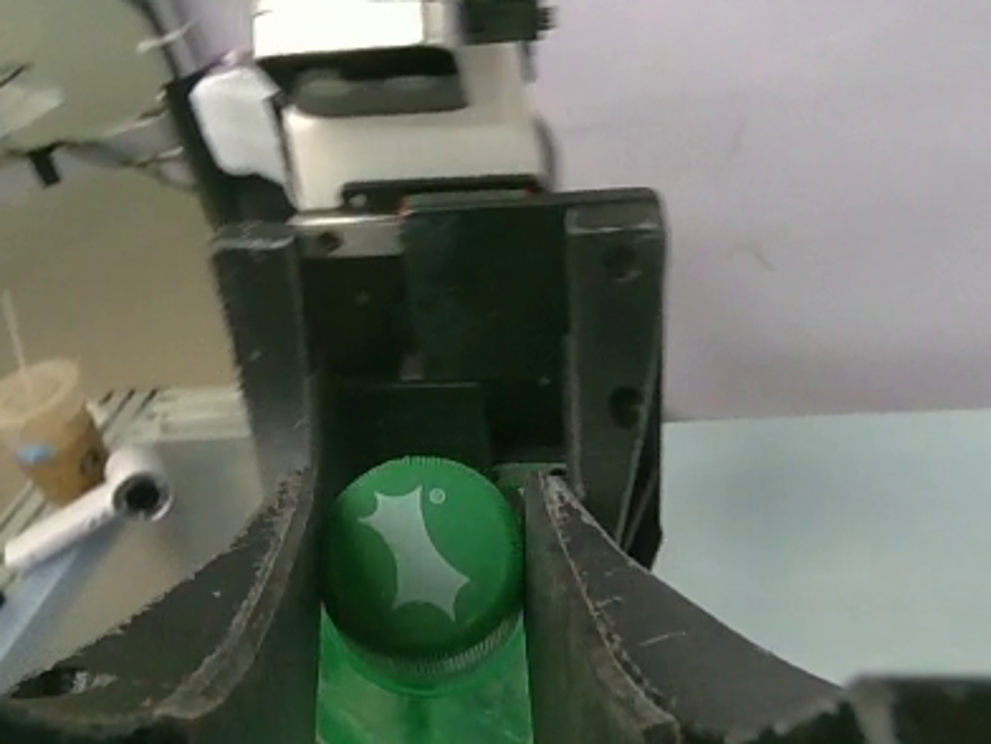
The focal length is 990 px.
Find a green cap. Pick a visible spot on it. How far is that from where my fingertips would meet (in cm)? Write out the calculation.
Where the fingertips would meet: at (427, 488), depth ≈ 14.9 cm
Green cap: at (420, 570), depth ≈ 12.7 cm
Forward = object depth - fingertip depth = 12.7 - 14.9 = -2.2 cm
Right of the fingertips ≈ -0.1 cm
Down from the fingertips ≈ 0.8 cm
Distance = √(forward² + right² + down²) = √((-2.2)² + (-0.1)² + 0.8²) = 2.3 cm
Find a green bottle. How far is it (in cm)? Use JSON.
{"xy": [420, 659], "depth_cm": 12.7}
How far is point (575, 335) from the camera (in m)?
0.229
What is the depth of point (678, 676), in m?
0.074
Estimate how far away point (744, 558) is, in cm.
68.9
